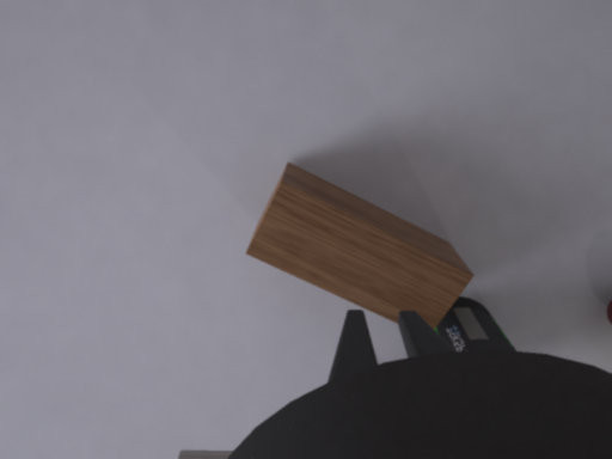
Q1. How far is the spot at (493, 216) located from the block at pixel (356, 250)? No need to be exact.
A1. 0.10 m

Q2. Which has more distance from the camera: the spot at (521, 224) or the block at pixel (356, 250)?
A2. the spot at (521, 224)

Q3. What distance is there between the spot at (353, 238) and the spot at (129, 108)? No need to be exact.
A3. 0.16 m

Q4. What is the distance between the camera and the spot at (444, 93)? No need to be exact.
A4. 0.24 m

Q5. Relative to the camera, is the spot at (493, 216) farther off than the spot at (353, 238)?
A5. yes

